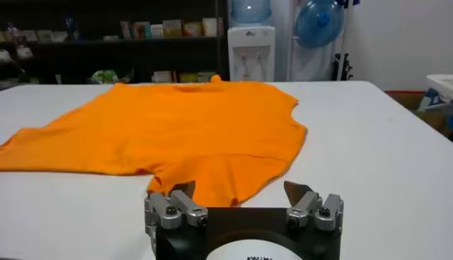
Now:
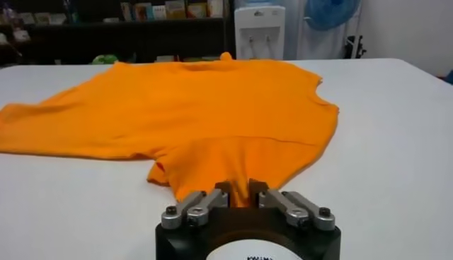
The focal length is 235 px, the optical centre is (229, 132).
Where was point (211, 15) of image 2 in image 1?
[206, 34]
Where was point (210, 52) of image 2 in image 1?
[206, 67]
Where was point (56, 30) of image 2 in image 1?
[57, 47]
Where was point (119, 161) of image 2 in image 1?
[117, 176]
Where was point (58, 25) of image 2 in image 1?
[60, 42]
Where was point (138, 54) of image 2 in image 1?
[136, 70]
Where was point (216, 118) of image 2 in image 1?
[202, 138]
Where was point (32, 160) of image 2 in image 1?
[43, 176]
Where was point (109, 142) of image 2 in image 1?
[109, 159]
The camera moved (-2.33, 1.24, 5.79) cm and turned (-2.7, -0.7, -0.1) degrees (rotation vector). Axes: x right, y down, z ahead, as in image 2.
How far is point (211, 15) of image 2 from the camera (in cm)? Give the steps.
Same point in image 1: (206, 34)
Lens distortion: small
Without the rotation = (206, 34) rotated by (2.7, 0.7, 0.1) degrees = (209, 21)
Shift in y = 21 - 15 = 6 px, too small to triangulate
Depth ≈ 150.8 cm
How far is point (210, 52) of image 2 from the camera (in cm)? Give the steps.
Same point in image 1: (206, 67)
Lens distortion: small
Without the rotation = (206, 67) rotated by (2.7, 0.7, 0.1) degrees = (209, 55)
Shift in y = 55 - 52 = 3 px, too small to triangulate
Depth ≈ 183.8 cm
